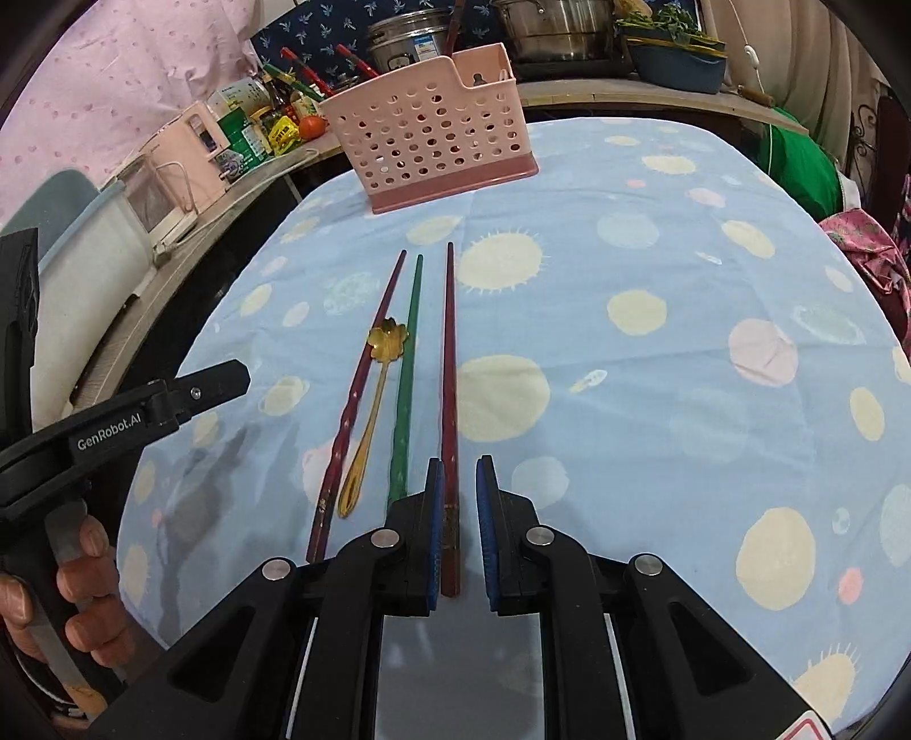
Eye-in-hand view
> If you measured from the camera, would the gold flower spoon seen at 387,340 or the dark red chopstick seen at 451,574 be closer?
the dark red chopstick
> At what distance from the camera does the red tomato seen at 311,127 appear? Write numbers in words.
sixty-nine centimetres
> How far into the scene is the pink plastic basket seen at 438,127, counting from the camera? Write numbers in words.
twenty-seven centimetres
